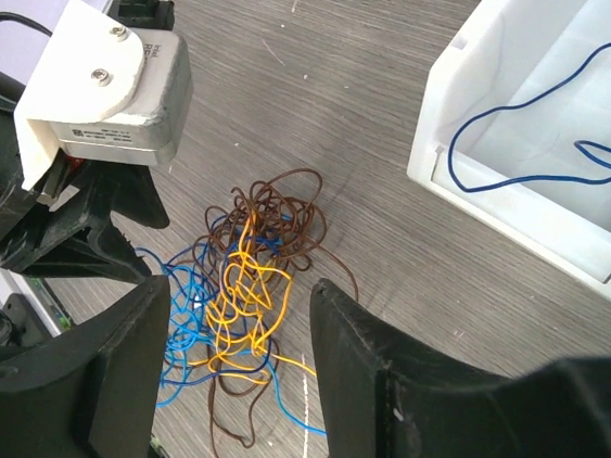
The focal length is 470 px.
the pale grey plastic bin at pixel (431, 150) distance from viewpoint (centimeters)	25
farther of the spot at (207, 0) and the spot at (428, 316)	spot at (207, 0)
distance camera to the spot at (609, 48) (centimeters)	27
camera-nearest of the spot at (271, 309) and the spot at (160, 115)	spot at (160, 115)
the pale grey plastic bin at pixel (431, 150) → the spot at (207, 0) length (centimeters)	29
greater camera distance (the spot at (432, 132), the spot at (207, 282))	spot at (207, 282)
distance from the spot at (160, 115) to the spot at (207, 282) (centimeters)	22
